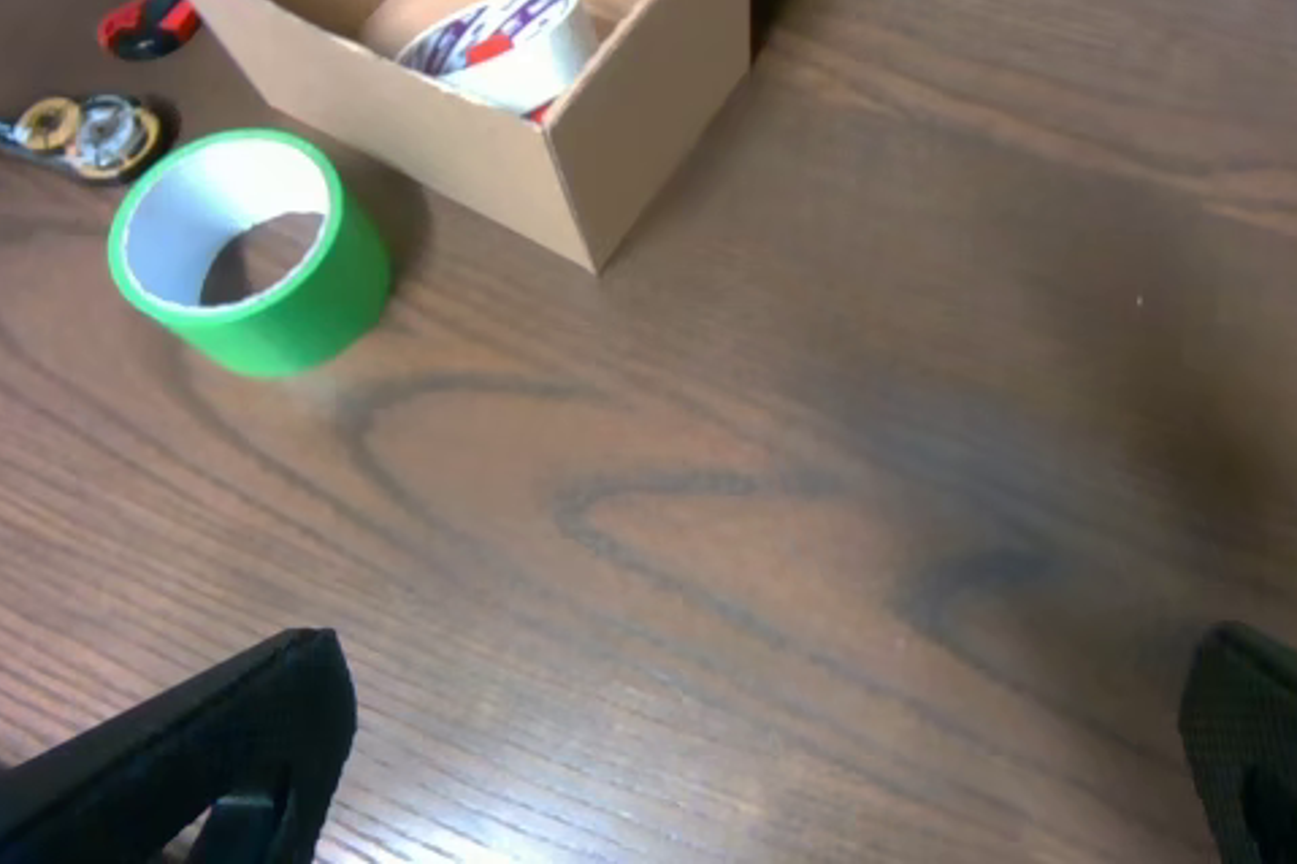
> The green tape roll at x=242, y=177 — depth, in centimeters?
36.6 cm from the camera.
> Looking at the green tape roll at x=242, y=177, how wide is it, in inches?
Just about 3.1 in.
